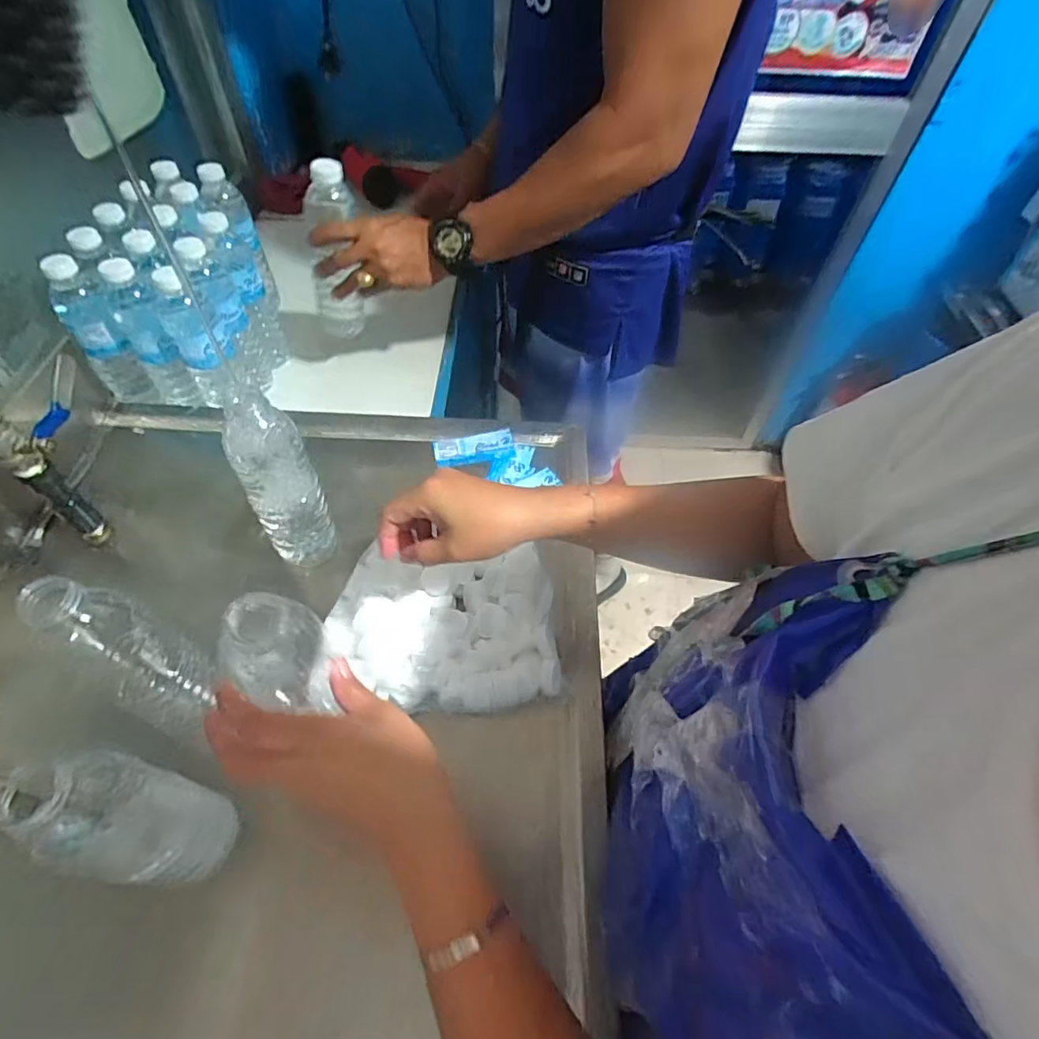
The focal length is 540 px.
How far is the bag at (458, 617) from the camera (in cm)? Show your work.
Opposite edges: (325, 626), (555, 628)
True size ~ 21.1 cm
Size in the image = sqrt((555 - 325)**2 + (628 - 626)**2) = 230 px
Distance from the camera = focal length * true size / size in the image = 540 * 21.1 / 230 = 49.5 cm
